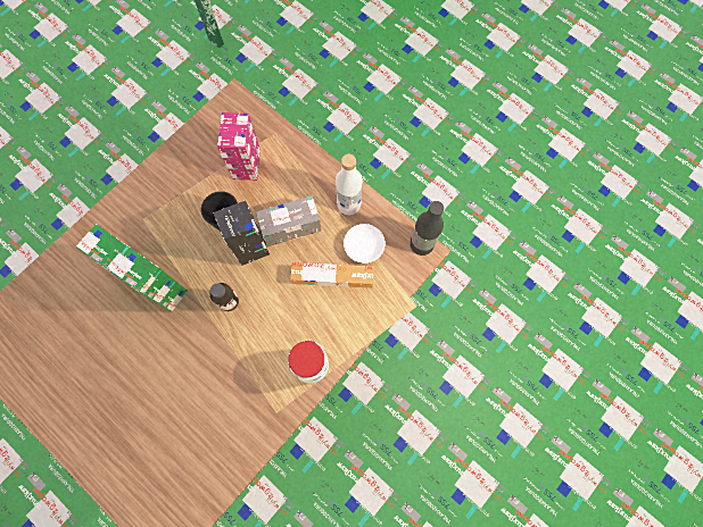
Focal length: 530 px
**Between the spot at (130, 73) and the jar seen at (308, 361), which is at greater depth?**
the spot at (130, 73)

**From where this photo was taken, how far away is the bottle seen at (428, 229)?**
approx. 1.15 meters

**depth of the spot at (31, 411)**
approx. 1.19 meters

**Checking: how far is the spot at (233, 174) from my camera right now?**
approx. 1.32 meters

